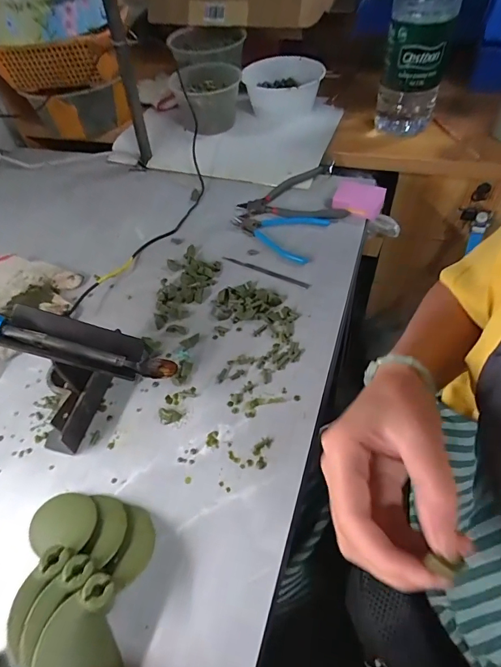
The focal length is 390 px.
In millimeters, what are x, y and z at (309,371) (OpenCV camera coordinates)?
(70, 44, 461)

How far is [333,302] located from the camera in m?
0.529

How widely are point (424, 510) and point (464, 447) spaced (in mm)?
196

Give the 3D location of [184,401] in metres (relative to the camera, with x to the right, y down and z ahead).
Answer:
(-0.077, 0.079, 0.454)

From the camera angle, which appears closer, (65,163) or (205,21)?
(65,163)

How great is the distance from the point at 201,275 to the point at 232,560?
367 millimetres

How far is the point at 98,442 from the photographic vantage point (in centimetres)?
43.6

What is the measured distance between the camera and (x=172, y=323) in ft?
1.726

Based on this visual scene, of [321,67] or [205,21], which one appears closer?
[321,67]

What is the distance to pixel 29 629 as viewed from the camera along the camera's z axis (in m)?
0.291

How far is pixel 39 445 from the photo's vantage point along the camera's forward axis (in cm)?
43.7

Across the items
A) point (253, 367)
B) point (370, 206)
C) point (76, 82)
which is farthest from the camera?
point (76, 82)

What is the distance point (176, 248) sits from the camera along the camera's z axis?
0.628 m

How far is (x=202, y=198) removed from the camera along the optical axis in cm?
71.9

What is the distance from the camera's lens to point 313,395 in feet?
1.450

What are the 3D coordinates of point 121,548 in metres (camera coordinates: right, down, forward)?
(-0.113, 0.188, 0.345)

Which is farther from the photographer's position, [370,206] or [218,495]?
[370,206]

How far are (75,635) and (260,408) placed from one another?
0.249 metres

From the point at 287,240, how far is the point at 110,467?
407mm

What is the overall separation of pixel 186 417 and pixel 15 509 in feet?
0.636

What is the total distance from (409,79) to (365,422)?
26.76 inches

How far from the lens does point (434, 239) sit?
0.831 m

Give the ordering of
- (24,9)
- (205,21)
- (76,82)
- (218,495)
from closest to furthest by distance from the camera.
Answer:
(218,495), (24,9), (76,82), (205,21)
